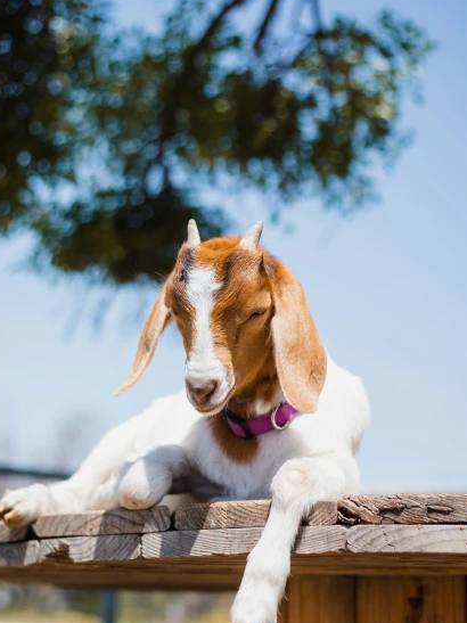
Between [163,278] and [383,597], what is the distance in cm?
105

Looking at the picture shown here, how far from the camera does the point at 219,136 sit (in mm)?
5594

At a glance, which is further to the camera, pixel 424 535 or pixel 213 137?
pixel 213 137

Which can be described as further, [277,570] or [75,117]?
[75,117]

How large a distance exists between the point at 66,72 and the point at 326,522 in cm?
419

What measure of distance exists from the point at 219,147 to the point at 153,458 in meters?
3.63

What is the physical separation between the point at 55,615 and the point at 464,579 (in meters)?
12.0

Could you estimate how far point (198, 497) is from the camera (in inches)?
91.5

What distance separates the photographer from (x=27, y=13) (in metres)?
4.99

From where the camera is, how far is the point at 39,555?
2.26 metres

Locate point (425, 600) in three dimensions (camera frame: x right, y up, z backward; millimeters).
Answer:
(463, -697, -2220)

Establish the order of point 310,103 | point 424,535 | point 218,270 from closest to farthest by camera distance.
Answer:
1. point 424,535
2. point 218,270
3. point 310,103

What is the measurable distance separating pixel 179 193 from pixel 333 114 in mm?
1010

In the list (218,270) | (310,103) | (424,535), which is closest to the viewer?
(424,535)

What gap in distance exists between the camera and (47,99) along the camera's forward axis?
5.22 metres

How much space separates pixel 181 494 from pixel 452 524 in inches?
34.4

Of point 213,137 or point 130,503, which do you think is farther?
point 213,137

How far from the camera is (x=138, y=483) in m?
2.08

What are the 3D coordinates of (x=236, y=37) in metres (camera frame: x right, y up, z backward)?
(0.02, 1.69, -5.83)

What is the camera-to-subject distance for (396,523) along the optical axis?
170cm

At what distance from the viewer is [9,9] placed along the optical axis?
492 centimetres

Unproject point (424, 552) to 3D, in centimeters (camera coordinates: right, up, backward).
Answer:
(35, -44, -167)

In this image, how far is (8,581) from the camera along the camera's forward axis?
11.1 ft
